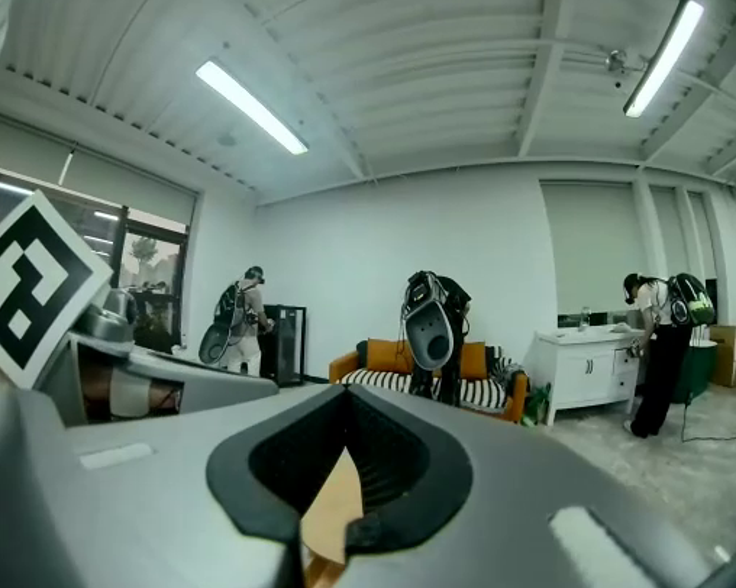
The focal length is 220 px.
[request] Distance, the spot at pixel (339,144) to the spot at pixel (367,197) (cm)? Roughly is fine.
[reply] roughly 87 centimeters
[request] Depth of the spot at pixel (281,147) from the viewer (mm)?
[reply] 2134 millimeters.
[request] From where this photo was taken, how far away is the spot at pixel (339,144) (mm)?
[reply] 1923 millimeters from the camera.
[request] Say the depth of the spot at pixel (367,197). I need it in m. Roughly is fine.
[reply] Maybe 2.71 meters.
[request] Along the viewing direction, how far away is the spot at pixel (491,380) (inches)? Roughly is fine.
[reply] The depth is 72 inches.
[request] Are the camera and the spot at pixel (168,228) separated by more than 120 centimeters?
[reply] yep
